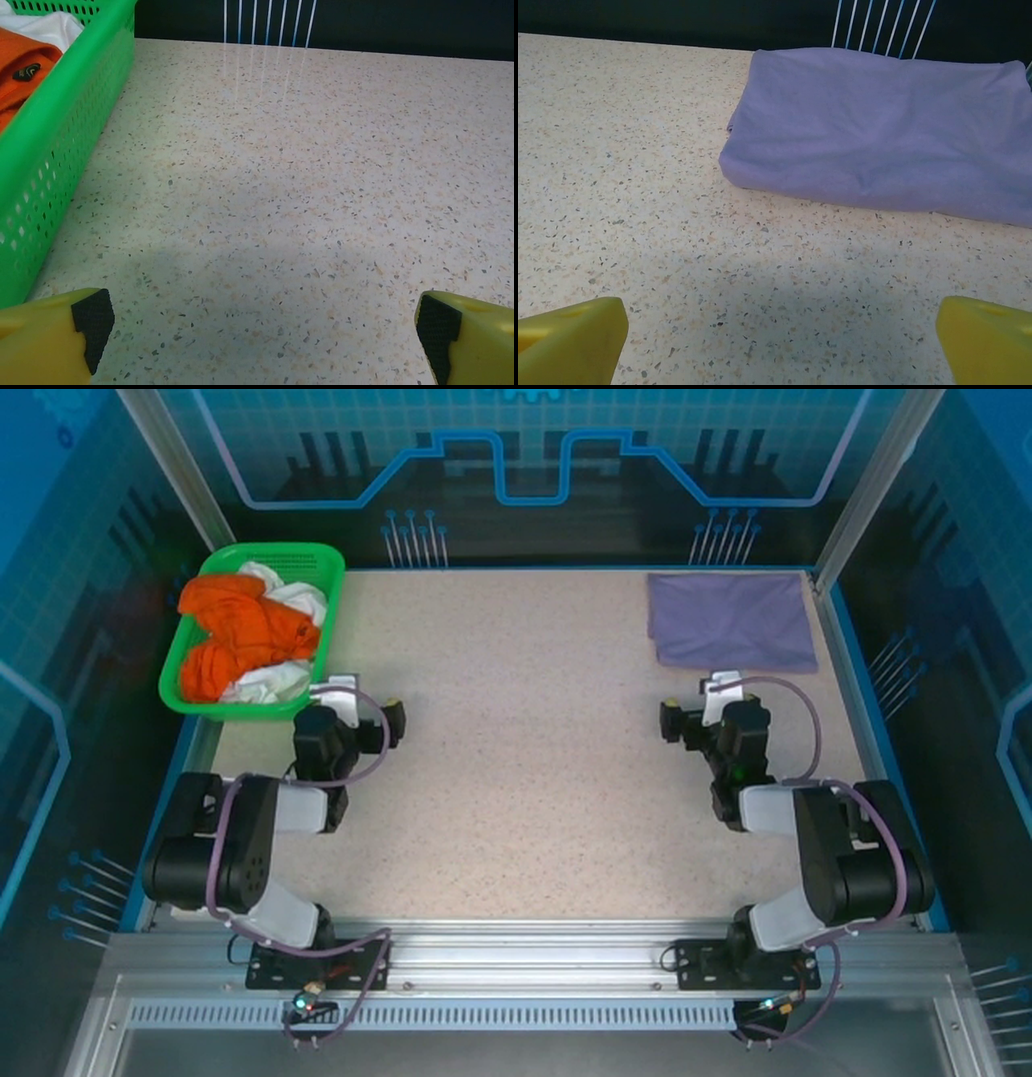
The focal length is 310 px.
measured depth of the small dark tag seen at (25,72) (inches) = 7.8
the small dark tag seen at (25,72) sideways correction (inches; use signs: + is right) = -6.0
